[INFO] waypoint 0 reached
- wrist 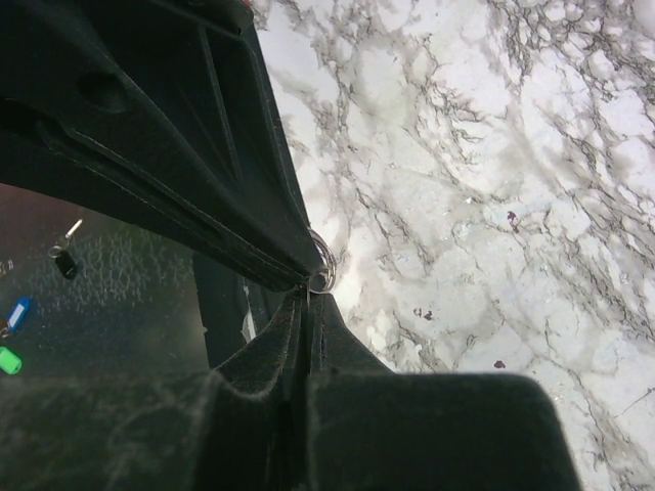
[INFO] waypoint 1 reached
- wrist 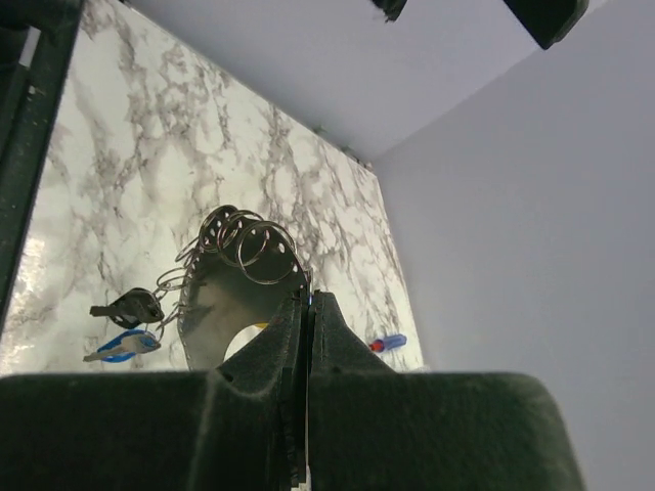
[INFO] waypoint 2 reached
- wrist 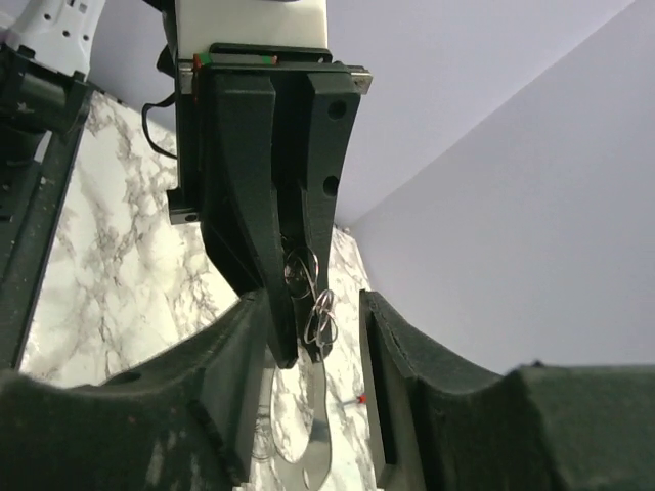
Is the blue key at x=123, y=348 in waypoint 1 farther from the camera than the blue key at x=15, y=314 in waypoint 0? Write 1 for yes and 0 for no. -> 0
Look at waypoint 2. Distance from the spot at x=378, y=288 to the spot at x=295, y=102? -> 907 millimetres
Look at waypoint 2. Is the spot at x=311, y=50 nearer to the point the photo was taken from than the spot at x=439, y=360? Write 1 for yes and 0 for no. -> 0
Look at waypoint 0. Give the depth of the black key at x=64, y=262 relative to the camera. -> 556 millimetres
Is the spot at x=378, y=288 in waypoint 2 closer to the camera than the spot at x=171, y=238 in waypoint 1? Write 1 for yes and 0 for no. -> 0
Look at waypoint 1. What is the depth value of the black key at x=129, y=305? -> 373 millimetres
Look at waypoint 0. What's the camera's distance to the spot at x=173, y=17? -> 104 millimetres
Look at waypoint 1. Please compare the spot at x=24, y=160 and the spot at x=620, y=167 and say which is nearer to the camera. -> the spot at x=24, y=160
